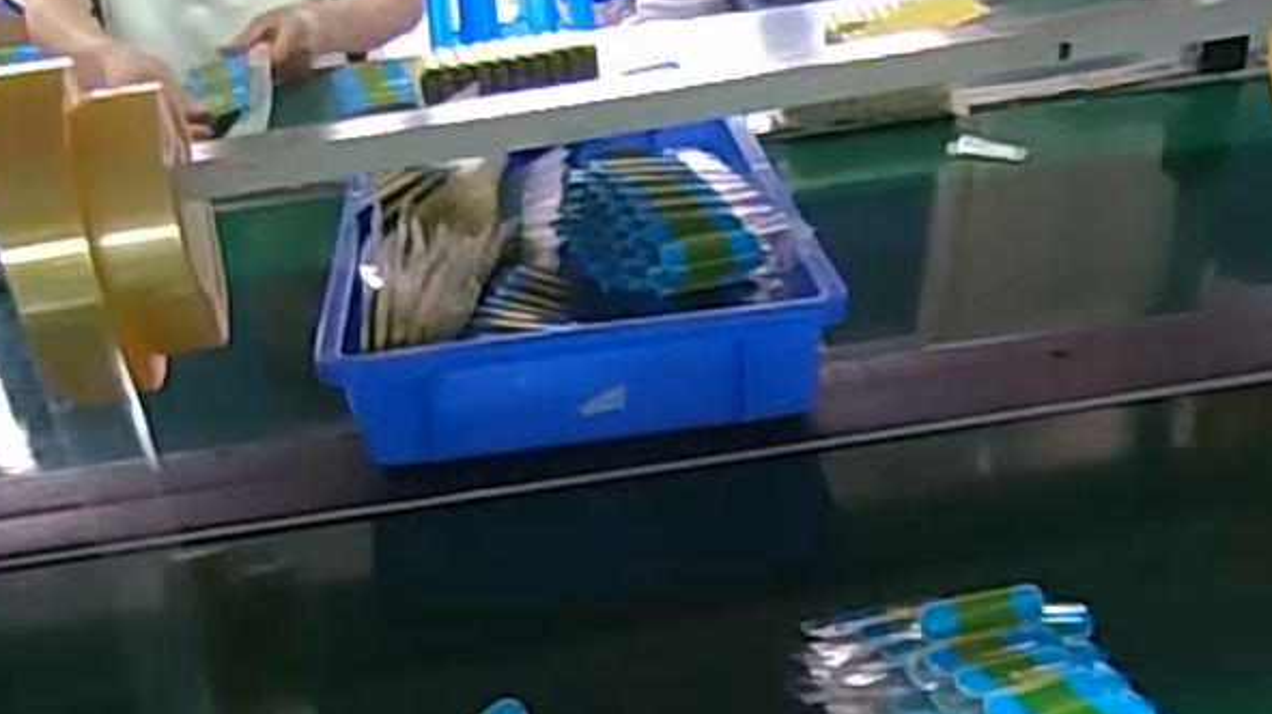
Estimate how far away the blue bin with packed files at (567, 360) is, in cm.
88.3
